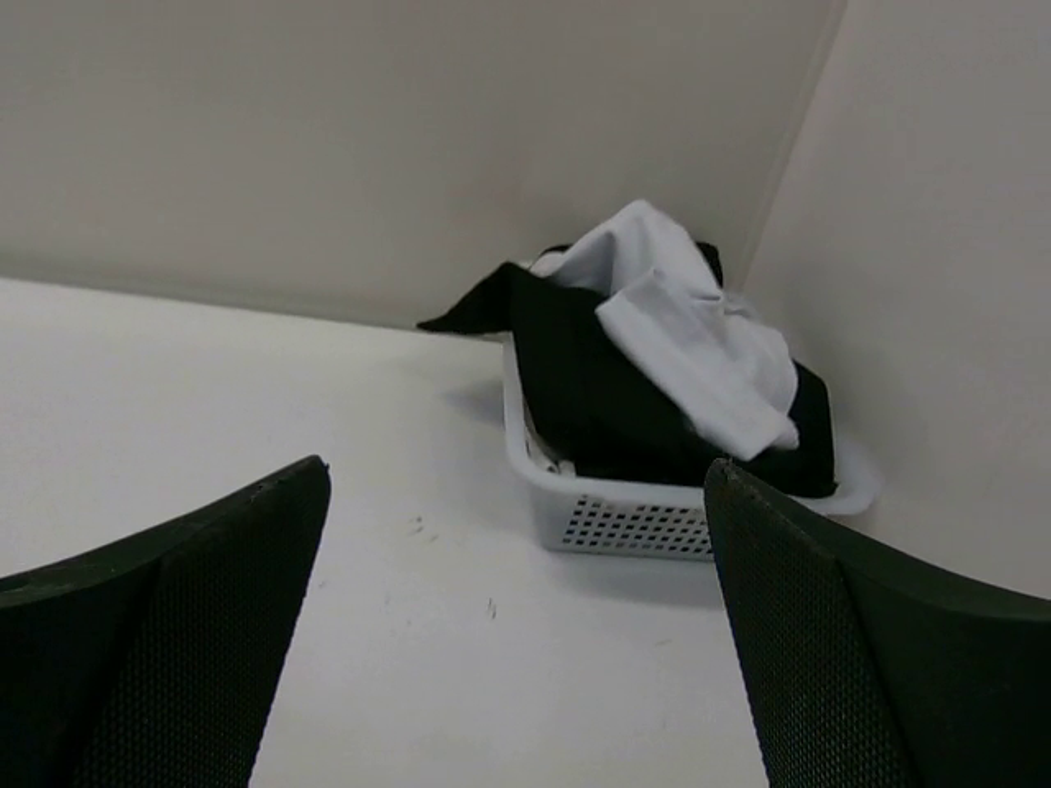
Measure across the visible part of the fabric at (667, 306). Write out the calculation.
Physical span ≈ 22.1 cm
Endpoints: (590, 231), (797, 435)
Span in pixels = √((797 - 590)² + (435 - 231)²) = 291 px
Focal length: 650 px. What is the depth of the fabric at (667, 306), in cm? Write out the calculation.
Depth = focal length · physical span / span in pixels = 650 · 22.1 / 291 = 49.4 cm
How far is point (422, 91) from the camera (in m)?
0.610
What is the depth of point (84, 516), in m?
0.453
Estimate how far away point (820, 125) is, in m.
0.598
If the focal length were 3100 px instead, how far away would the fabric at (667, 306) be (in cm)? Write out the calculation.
Depth = focal length · physical span / span in pixels = 3100 · 22.1 / 291 = 235.4 cm
